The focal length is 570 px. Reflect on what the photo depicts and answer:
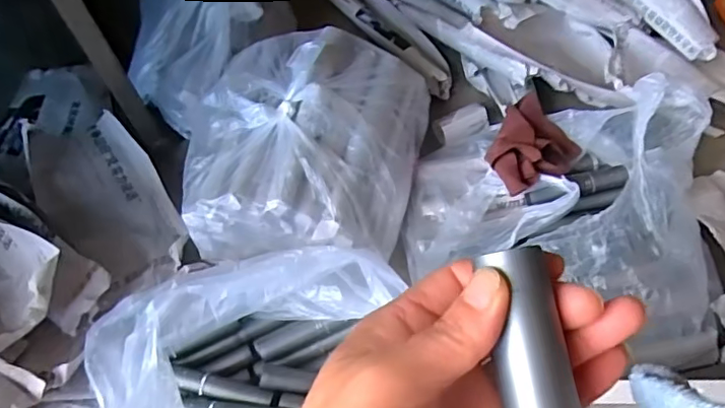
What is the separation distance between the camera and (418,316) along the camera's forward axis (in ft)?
0.70

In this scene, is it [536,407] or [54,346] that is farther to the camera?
[54,346]

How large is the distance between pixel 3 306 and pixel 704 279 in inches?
30.04

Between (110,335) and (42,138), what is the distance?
1.059 feet

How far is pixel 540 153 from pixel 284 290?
34.1 centimetres

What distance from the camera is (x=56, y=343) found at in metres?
0.65

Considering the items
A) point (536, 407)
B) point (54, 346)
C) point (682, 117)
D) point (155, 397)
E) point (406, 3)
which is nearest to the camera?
point (536, 407)

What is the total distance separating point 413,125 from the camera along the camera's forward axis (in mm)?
750

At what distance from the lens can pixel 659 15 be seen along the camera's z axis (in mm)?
769

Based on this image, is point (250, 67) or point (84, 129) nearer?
point (250, 67)

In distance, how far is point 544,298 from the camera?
0.20 meters

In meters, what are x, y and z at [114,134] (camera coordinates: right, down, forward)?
(-0.347, -0.097, 0.802)

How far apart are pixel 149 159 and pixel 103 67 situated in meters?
0.16

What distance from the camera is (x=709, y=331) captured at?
0.62 meters

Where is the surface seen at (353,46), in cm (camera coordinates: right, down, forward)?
(-1.1, -20.4, 74.3)

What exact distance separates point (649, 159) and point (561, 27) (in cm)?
24.5

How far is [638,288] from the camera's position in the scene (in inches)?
23.51

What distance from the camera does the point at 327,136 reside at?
0.69m

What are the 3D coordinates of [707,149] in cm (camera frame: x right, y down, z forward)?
(47.9, -7.6, 79.8)

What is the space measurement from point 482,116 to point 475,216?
0.584ft

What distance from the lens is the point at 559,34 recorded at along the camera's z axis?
0.81m

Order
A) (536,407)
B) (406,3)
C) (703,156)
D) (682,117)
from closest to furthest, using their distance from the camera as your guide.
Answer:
(536,407), (682,117), (703,156), (406,3)

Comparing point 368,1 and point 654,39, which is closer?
point 654,39
